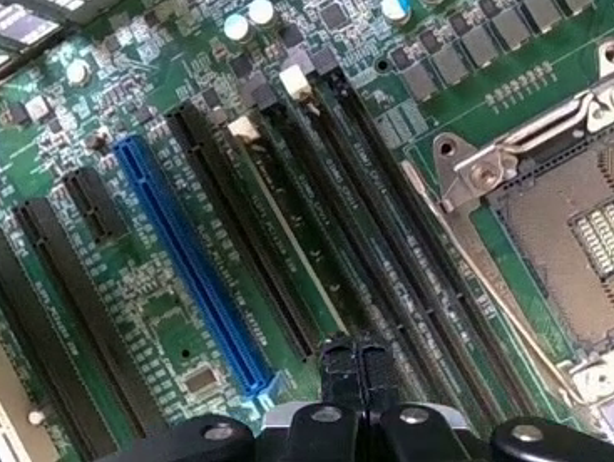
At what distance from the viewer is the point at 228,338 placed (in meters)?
0.210

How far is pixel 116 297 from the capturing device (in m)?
0.225

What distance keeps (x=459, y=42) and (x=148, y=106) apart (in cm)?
10.3

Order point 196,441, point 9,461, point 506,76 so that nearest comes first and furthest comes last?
point 196,441, point 506,76, point 9,461

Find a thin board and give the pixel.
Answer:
(280, 221)

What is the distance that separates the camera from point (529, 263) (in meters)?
0.201

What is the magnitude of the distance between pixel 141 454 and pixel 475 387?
13.2 centimetres

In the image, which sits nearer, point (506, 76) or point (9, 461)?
point (506, 76)

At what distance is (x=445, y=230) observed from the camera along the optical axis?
18.7 centimetres

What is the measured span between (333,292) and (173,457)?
0.367 feet

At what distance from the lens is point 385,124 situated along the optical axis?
0.675ft

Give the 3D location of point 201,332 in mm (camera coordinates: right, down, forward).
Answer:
(-35, 33, 222)

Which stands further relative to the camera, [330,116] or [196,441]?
[330,116]

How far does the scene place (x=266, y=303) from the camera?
8.09 inches

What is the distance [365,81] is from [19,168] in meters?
0.123

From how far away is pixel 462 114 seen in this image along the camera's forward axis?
0.661ft

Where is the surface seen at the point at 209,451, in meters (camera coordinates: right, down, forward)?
(-0.014, 0.032, 0.099)

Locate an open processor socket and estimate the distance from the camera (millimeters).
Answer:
[599,221], 198 millimeters

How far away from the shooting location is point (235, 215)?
20.6 centimetres
